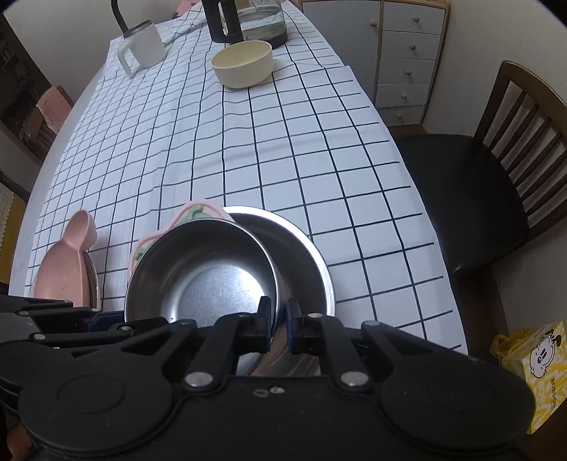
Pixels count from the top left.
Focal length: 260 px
closest to cam between the spot at pixel (371, 130) and the spot at pixel (204, 53)?
Answer:
the spot at pixel (371, 130)
closest to cam between the spot at pixel (372, 269) and the spot at pixel (194, 141)?
Answer:
the spot at pixel (372, 269)
closest to cam between the spot at pixel (415, 275) and the spot at pixel (197, 147)?
Answer:
the spot at pixel (415, 275)
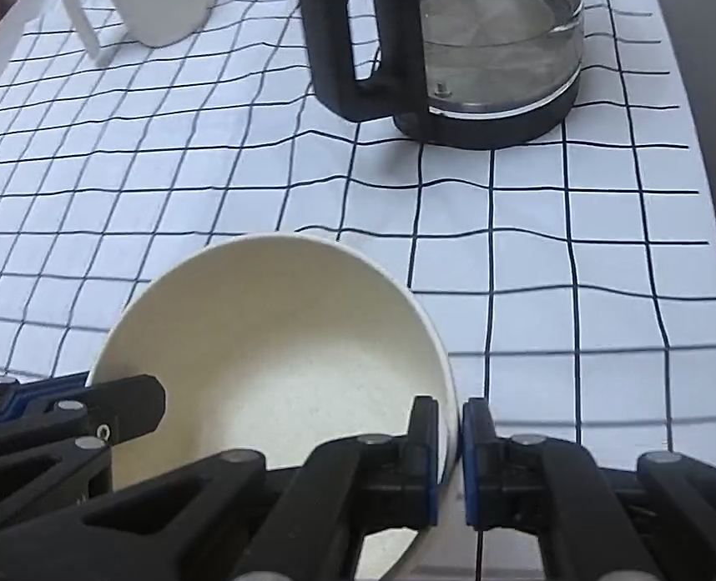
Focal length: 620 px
closest to cam between the spot at pixel (644, 198) and the spot at pixel (153, 548)?
Answer:
the spot at pixel (153, 548)
closest to cam between the spot at pixel (602, 292) and the spot at pixel (710, 519)?
Answer:
the spot at pixel (710, 519)
closest to cam between the spot at pixel (615, 132) and the spot at pixel (139, 369)?
Answer:
the spot at pixel (139, 369)
